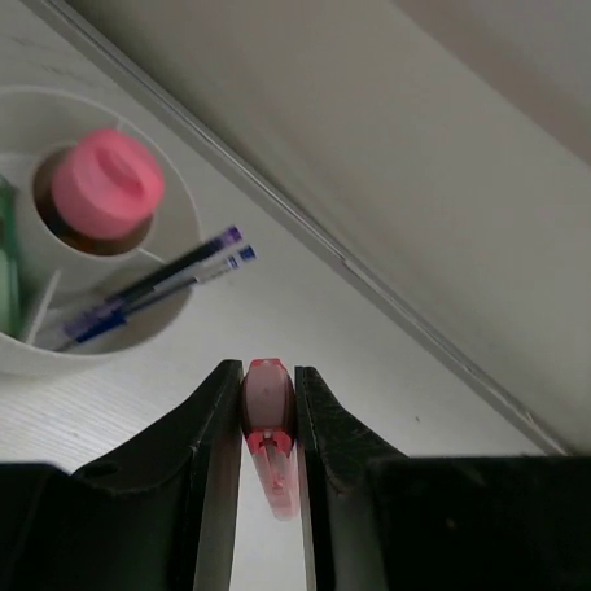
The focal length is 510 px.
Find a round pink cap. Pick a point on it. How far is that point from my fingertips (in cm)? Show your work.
Where the fingertips would meet: pixel (268, 373), depth ~ 14.9 cm
Round pink cap: pixel (106, 182), depth ~ 21.7 cm
Forward = object depth - fingertip depth = 21.7 - 14.9 = 6.8 cm
Right of the fingertips ~ -7.2 cm
Down from the fingertips ~ -7.5 cm
Straight-line distance = sqrt(forward**2 + right**2 + down**2) = sqrt(6.8**2 + (-7.2)**2 + (-7.5)**2) = 12.4 cm
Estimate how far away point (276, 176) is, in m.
0.510
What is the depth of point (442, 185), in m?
0.444
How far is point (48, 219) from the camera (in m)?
0.243
